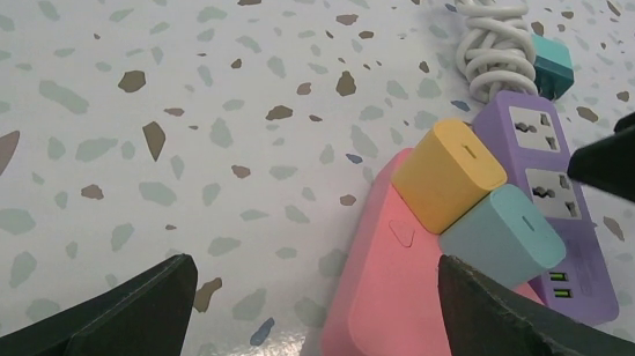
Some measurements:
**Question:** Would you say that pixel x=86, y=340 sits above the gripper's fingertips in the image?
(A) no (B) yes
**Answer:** A

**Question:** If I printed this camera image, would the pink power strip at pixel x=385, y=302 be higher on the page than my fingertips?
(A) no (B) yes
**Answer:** A

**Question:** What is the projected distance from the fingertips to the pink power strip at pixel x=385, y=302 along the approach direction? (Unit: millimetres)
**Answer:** 16 mm.

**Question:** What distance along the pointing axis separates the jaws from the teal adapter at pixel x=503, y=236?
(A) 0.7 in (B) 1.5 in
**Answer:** B

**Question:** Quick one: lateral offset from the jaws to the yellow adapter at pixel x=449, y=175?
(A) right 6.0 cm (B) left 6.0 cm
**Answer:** A

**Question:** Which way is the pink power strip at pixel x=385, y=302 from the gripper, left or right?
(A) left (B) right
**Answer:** B

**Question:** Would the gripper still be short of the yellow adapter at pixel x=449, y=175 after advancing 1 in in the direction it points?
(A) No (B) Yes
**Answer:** B

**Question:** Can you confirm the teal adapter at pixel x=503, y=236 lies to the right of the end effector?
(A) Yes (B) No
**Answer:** A

